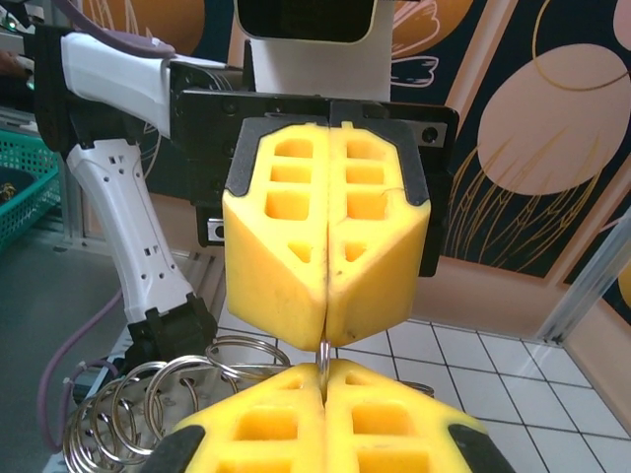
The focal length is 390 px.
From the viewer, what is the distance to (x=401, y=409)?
0.070m

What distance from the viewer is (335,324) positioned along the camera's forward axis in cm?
7.9

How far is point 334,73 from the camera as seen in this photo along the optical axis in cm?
14.1

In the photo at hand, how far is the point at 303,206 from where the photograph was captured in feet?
0.317

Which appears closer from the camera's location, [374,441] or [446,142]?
[374,441]

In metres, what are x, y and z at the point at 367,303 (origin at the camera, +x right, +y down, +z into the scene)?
(0.011, 0.014, 0.085)

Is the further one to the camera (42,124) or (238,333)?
(238,333)

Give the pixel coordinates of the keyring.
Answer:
[324,351]

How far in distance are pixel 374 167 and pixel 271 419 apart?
67 mm

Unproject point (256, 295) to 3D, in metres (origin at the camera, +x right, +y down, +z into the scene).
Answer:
(-0.014, 0.013, 0.091)

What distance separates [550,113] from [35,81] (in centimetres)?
71.3

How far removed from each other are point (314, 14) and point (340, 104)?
0.095 feet

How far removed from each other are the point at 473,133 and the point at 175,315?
54.6 centimetres

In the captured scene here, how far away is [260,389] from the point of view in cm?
7.6

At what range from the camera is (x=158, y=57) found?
0.975ft

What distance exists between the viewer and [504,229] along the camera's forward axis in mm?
752

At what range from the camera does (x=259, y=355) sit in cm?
60.3

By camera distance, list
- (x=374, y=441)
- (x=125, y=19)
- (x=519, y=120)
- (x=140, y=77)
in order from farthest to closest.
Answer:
1. (x=519, y=120)
2. (x=125, y=19)
3. (x=140, y=77)
4. (x=374, y=441)
